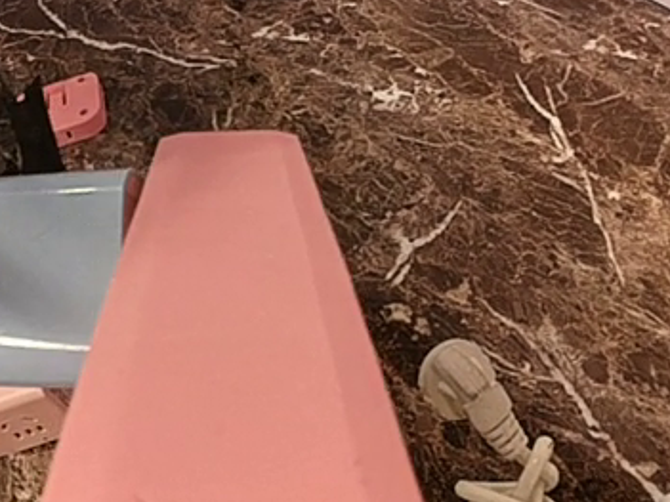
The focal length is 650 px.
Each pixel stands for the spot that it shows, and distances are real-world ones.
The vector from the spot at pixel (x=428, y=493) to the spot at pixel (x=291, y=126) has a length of 24.2 centimeters.
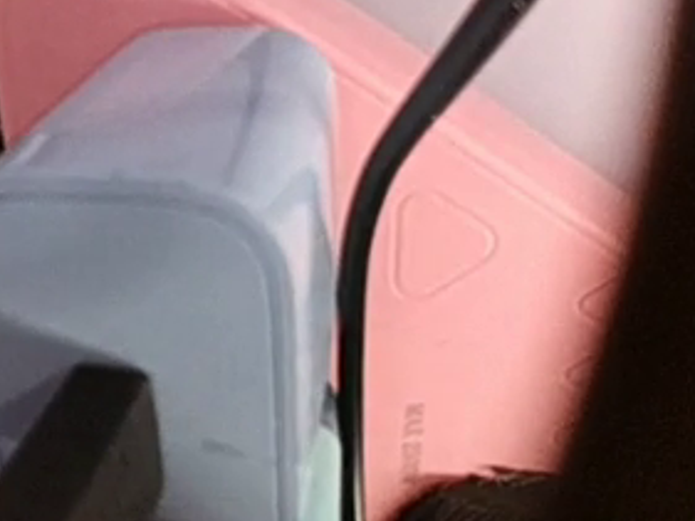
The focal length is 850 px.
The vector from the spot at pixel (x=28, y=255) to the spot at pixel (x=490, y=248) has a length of 6.5 centimeters.
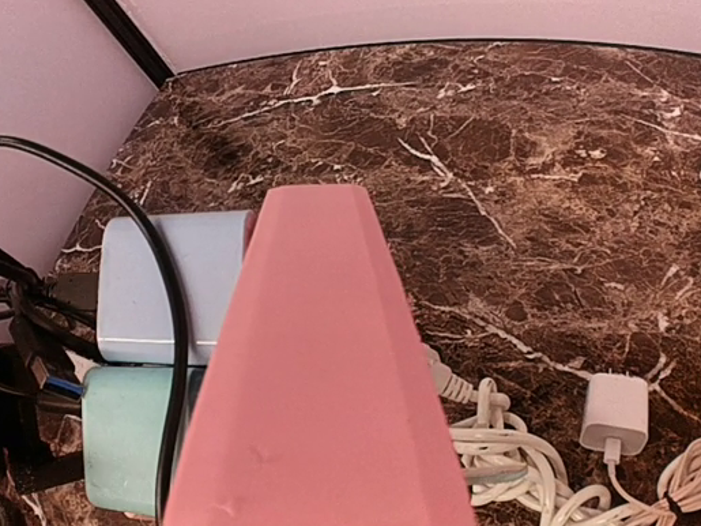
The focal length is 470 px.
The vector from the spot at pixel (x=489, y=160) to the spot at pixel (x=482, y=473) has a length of 27.3 centimeters.
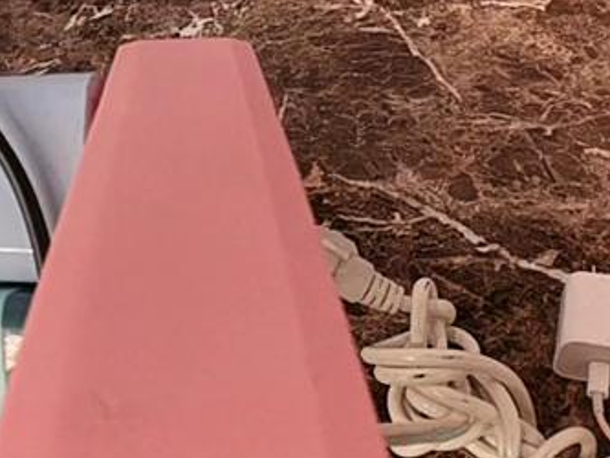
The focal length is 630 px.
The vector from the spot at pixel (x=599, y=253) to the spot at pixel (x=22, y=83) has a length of 28.9 centimeters.
